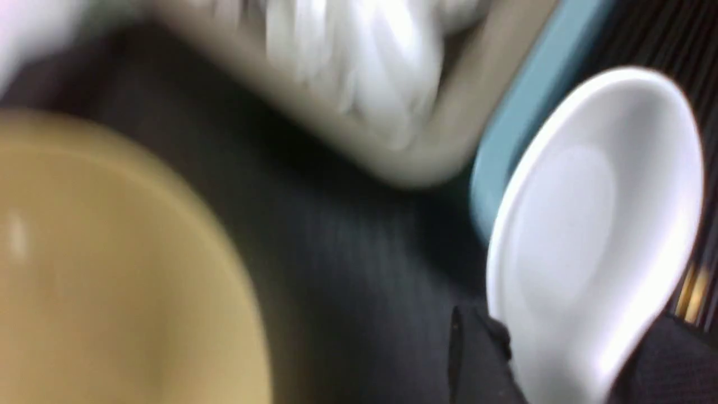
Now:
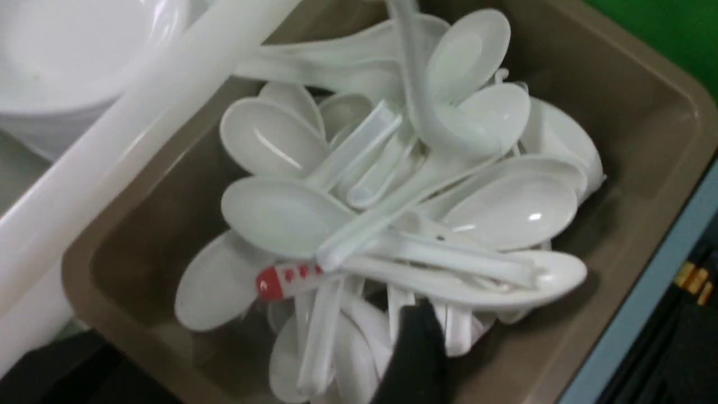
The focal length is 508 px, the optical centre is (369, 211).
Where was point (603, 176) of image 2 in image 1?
out of view
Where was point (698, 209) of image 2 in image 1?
out of view
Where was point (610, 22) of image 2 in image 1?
out of view
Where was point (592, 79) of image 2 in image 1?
out of view
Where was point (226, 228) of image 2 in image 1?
out of view
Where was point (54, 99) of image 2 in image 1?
out of view
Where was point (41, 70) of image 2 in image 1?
out of view
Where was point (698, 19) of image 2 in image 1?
out of view
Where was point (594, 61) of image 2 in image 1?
out of view
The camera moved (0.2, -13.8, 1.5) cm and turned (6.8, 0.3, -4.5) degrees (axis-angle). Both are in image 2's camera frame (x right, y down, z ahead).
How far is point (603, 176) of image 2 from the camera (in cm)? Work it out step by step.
Match in image 1: out of view, so can't triangulate
Depth by eye ~ 31.1 cm
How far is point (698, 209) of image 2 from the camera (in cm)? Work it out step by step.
Match in image 1: out of view, so can't triangulate
Depth by eye ~ 26.2 cm
